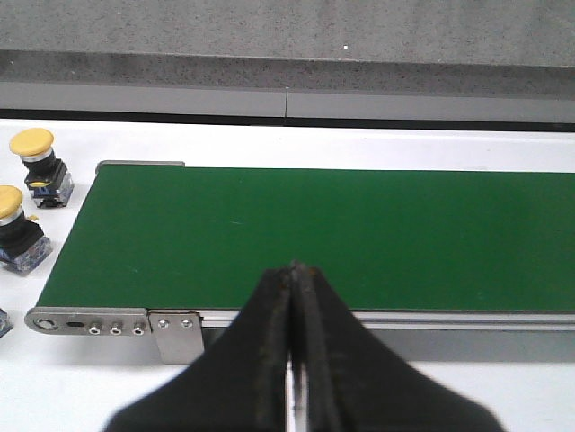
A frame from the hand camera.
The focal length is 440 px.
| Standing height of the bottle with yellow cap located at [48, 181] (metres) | 0.07 |
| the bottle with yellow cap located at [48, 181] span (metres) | 0.08 |
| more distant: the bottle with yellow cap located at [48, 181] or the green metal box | bottle with yellow cap |
